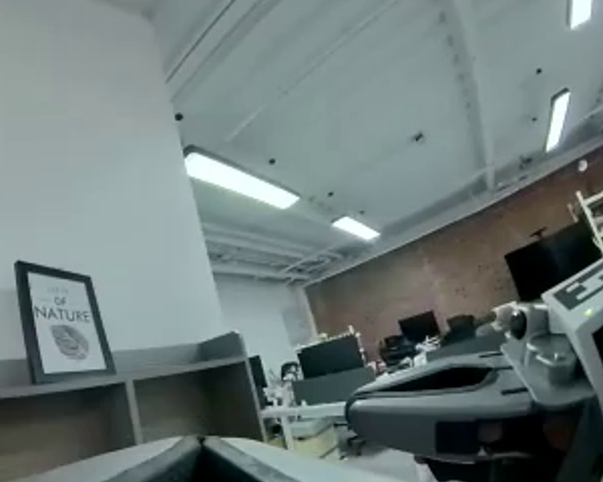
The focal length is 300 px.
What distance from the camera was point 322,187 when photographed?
147.17 inches

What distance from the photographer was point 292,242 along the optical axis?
477.8 centimetres

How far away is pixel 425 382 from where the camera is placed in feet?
0.67

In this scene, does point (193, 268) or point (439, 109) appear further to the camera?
point (439, 109)

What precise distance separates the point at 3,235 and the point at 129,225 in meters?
0.29

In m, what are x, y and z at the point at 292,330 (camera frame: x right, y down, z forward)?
(-0.114, 1.583, 5.343)

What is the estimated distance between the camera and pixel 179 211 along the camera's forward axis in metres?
0.79

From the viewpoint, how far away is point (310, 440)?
2748 mm

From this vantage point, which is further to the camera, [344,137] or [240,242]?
[240,242]

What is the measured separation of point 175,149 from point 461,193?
534.3cm

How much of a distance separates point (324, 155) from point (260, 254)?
6.823 ft

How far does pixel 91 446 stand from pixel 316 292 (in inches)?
230.68

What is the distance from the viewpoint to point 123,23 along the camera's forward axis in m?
1.05

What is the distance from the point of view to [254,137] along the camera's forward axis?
2.51m

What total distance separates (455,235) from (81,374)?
574.2 cm

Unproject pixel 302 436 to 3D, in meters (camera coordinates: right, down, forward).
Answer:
(0.121, 1.998, 2.812)

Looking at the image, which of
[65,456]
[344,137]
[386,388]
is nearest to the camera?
[386,388]

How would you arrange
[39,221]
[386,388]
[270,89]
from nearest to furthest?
[386,388], [39,221], [270,89]

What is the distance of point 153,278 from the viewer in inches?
24.18

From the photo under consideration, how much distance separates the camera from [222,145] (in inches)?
91.90

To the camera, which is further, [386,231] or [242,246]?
[386,231]

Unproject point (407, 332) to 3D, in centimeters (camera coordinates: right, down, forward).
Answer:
(186.5, 150.4, 524.3)

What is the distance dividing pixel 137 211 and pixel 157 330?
0.30 meters
